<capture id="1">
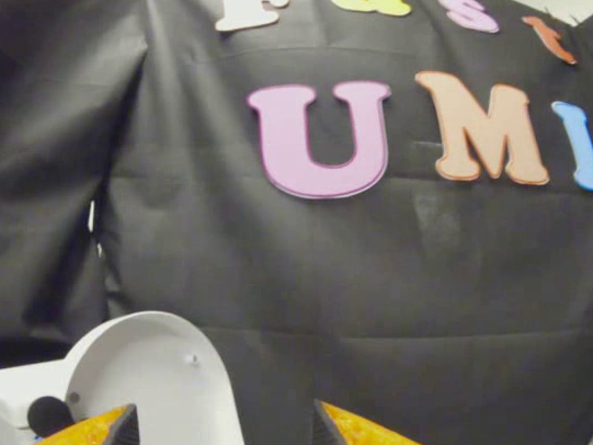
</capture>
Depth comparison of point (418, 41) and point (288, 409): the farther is point (418, 41).
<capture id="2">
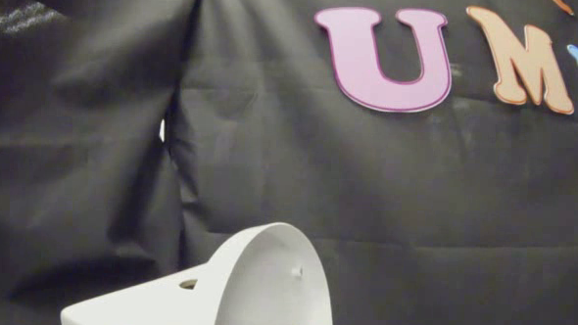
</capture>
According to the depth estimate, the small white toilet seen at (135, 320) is 22.0 cm from the camera.
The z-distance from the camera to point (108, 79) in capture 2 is 47.1 cm.
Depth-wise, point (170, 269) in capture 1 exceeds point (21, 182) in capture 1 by 24.9 cm.
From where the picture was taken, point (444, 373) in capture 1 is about 64.5 cm away.
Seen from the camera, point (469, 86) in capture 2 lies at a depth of 64.4 cm.
